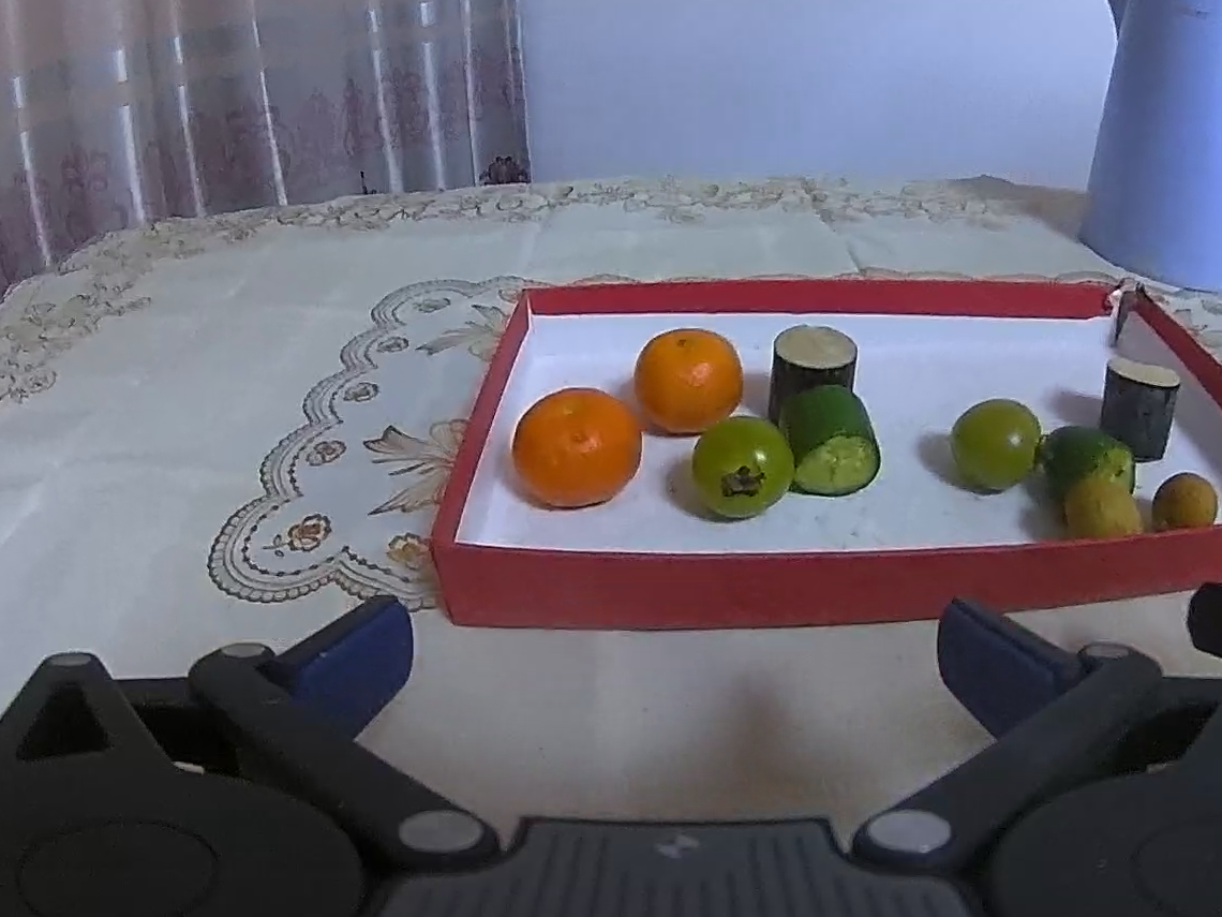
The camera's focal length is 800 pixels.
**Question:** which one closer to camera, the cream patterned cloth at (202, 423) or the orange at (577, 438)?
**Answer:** The orange is closer.

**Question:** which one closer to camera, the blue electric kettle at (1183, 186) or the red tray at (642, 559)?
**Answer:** The red tray is closer.

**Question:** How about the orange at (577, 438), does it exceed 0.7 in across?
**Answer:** yes

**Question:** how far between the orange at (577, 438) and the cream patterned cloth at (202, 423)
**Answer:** 20.6 cm or so.

